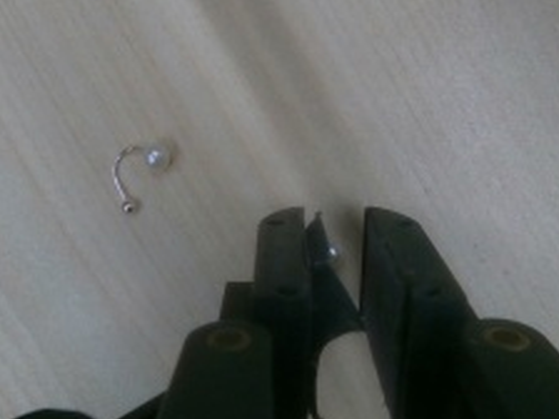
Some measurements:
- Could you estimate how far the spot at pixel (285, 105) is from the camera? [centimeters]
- 11.2 centimeters.
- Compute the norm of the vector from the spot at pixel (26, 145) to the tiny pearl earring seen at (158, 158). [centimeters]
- 2.8 centimeters.
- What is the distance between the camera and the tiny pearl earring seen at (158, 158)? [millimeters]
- 114 millimeters.
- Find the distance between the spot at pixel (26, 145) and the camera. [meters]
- 0.114 meters.
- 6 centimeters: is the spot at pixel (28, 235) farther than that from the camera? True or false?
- True.
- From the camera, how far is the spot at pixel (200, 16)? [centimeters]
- 11.0 centimeters.
